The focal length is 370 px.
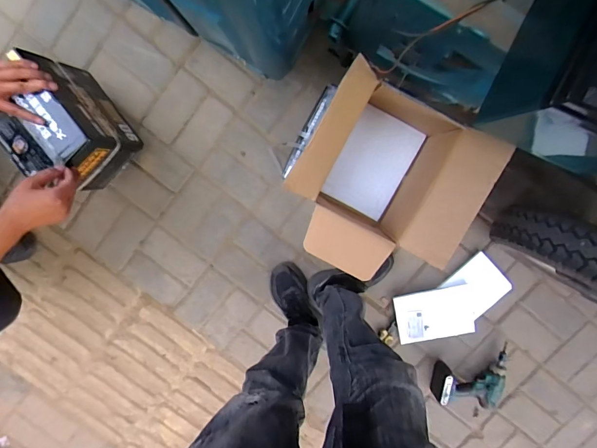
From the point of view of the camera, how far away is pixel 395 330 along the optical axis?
1.071m

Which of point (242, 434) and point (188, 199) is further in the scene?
point (188, 199)

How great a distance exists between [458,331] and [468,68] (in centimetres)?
74.4

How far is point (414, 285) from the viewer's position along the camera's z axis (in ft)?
3.538

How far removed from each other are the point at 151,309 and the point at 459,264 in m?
0.918

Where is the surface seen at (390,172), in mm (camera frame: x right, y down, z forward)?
(204, -113, 809)

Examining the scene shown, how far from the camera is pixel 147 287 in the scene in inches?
43.25

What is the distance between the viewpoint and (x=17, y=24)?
0.980 m

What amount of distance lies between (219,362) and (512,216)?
902mm

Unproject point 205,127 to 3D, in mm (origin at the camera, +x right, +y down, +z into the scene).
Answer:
(-260, -269, 1019)

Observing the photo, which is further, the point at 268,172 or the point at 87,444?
the point at 87,444

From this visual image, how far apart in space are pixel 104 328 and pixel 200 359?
0.305 meters

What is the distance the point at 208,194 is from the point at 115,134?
0.299 m

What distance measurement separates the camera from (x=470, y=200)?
59.5 centimetres

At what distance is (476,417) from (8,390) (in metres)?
1.455

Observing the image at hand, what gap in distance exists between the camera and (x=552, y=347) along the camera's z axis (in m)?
1.063

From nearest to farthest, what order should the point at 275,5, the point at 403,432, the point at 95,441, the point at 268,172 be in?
the point at 275,5, the point at 403,432, the point at 268,172, the point at 95,441

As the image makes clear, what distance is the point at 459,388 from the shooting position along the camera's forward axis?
43.17 inches

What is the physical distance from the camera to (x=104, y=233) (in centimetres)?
107.7

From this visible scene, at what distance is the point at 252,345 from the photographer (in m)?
1.117

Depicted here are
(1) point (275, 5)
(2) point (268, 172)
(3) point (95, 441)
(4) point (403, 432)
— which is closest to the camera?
(1) point (275, 5)

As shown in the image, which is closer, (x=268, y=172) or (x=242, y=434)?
(x=242, y=434)

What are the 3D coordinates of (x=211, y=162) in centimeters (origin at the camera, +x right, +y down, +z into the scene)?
(-24.8, -17.5, 103.9)
